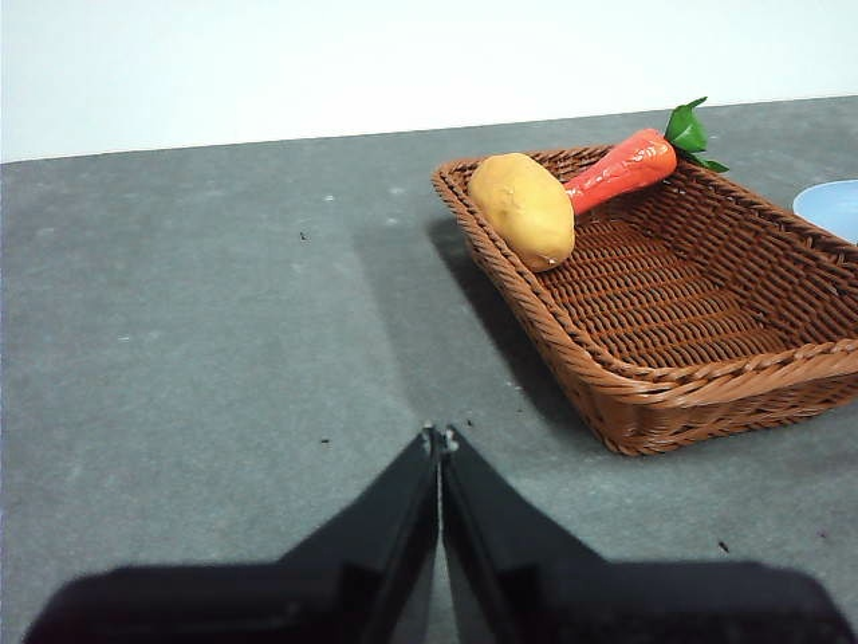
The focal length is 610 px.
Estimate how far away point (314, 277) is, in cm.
43.6
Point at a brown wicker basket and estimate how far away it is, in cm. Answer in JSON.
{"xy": [695, 318], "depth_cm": 36.9}
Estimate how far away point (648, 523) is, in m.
0.258
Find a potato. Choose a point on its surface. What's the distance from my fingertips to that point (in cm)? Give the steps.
Where the fingertips would meet: at (444, 469), depth ~ 12.3 cm
Potato: at (526, 204), depth ~ 38.3 cm
Forward = object depth - fingertip depth = 38.3 - 12.3 = 26.0 cm
Right of the fingertips ~ 5.4 cm
Down from the fingertips ~ -10.4 cm
Distance = sqrt(forward**2 + right**2 + down**2) = sqrt(26.0**2 + 5.4**2 + (-10.4)**2) = 28.5 cm
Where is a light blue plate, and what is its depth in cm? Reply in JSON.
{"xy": [826, 204], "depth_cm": 49.3}
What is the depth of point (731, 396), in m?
0.236
